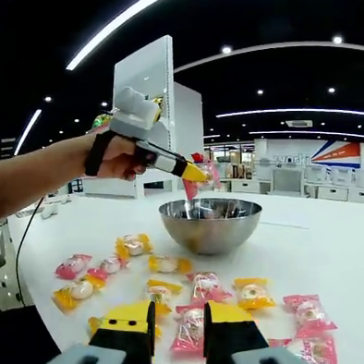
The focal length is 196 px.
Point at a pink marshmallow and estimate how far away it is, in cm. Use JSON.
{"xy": [190, 331], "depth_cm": 16.2}
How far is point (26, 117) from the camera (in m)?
3.544
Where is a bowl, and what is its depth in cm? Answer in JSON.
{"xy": [209, 228], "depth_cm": 29.1}
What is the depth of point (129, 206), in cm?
91.6
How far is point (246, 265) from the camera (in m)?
0.312
